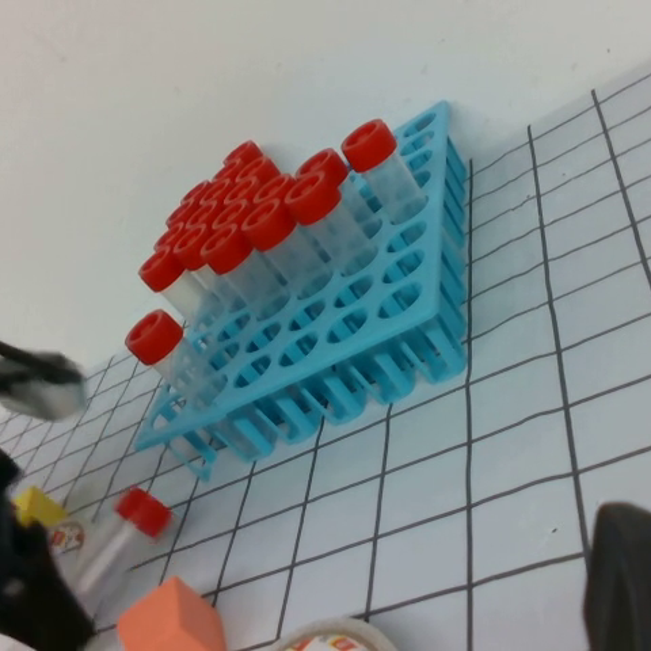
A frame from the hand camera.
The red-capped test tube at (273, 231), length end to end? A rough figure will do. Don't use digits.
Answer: Six centimetres
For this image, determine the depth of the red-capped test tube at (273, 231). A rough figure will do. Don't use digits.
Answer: Forty-four centimetres
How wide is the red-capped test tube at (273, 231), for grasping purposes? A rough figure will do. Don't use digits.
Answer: Two centimetres
